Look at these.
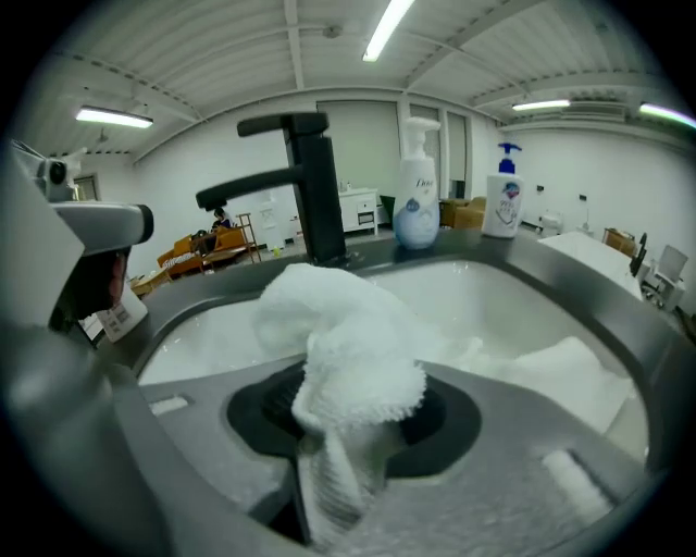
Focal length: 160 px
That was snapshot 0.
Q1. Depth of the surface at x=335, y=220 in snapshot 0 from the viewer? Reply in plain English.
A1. Approximately 19 cm.

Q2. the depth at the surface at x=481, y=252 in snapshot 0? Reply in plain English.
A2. The camera is 21 cm from the surface at x=481, y=252 in snapshot 0.

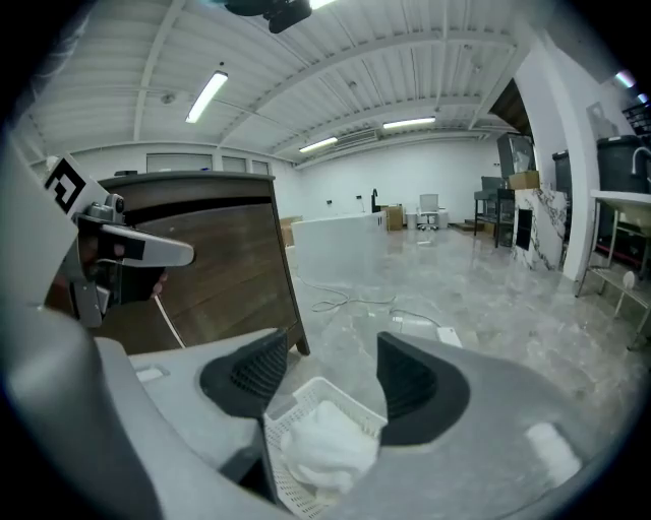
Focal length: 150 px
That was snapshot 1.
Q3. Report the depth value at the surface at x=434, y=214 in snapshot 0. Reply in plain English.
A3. Maybe 20 cm.

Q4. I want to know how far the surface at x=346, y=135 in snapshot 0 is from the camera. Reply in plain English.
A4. Depth: 249 cm.

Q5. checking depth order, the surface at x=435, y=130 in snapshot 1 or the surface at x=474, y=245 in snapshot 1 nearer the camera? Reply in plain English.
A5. The surface at x=474, y=245 in snapshot 1 is the nearer one.

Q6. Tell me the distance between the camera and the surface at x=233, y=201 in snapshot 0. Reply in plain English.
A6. 250 cm or so.

